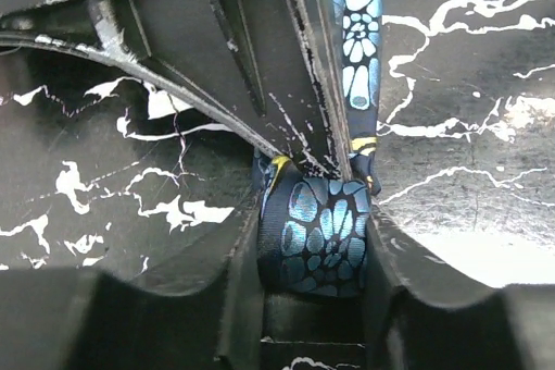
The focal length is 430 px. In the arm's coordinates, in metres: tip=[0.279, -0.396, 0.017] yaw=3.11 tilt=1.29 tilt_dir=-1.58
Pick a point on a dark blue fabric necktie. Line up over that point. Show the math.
Dark blue fabric necktie: at (313, 223)
Spot straight below the gripper: (318, 211)
Gap right in the picture ≈ 0.000 m
Gap up in the picture ≈ -0.011 m
Picture right, in the arm's axes = (cos(yaw), sin(yaw)) = (cos(3.11), sin(3.11)) = (-1.000, 0.032)
Picture up, in the arm's axes = (-sin(yaw), cos(yaw)) = (-0.032, -1.000)
Move = gap right · picture right + gap up · picture up = 0.000 · (-1.000, 0.032) + (-0.011) · (-0.032, -1.000) = (0.000, 0.011) m
New position = tip + move = (0.279, -0.396) + (0.000, 0.011) = (0.279, -0.385) m
Distance to move = √(0.000² + 0.011²) = 0.011 m
Lined up before moving (within 0.02 m)? 0.011 < 0.02, so yes
